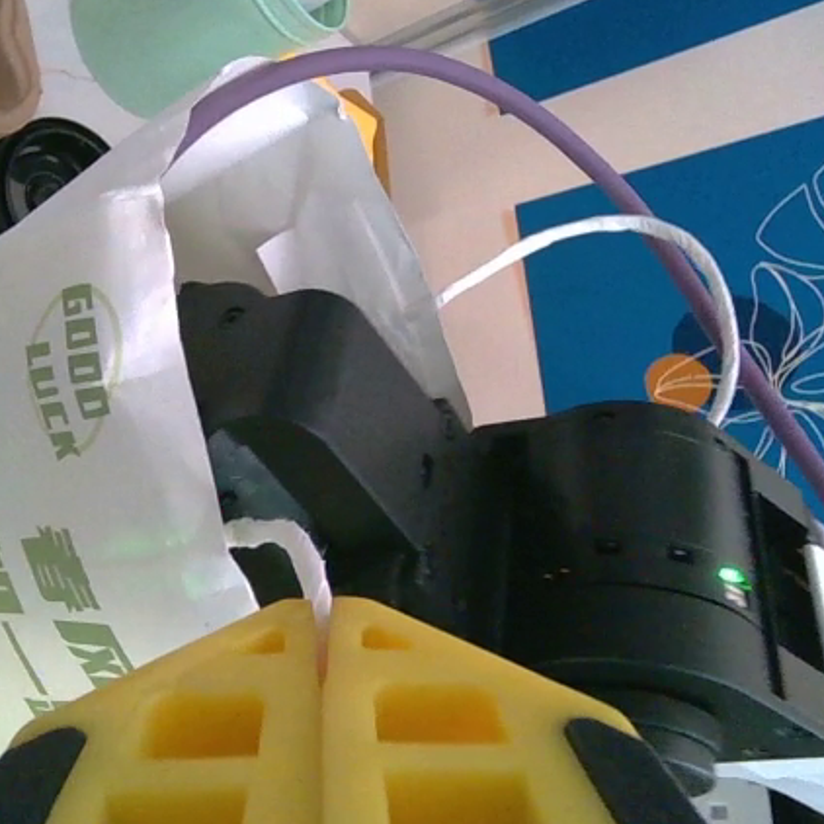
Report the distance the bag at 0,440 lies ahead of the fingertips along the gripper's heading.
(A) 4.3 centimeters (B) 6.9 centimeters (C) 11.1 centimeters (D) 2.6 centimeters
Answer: (B)
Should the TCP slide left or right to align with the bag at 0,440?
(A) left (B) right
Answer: (A)
